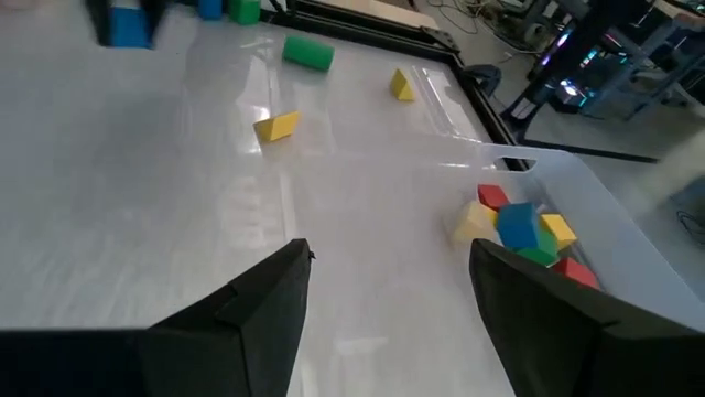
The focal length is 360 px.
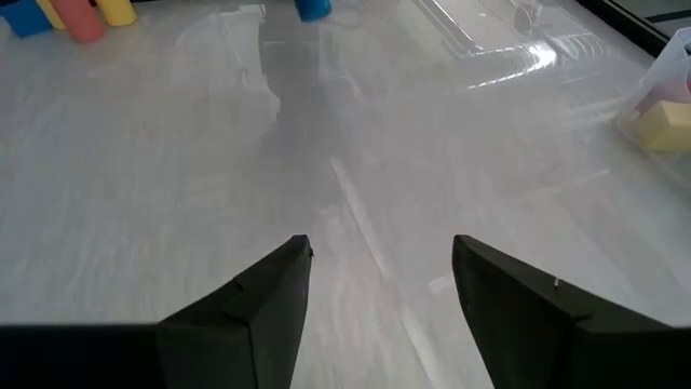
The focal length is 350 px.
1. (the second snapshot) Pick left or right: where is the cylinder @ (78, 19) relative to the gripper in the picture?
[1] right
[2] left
[2] left
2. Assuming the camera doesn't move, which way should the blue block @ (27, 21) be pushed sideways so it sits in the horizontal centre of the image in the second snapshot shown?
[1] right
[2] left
[1] right
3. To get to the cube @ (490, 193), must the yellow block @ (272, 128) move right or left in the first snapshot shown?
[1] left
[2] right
[2] right
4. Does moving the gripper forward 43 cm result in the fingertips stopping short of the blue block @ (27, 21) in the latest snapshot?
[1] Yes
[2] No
[2] No
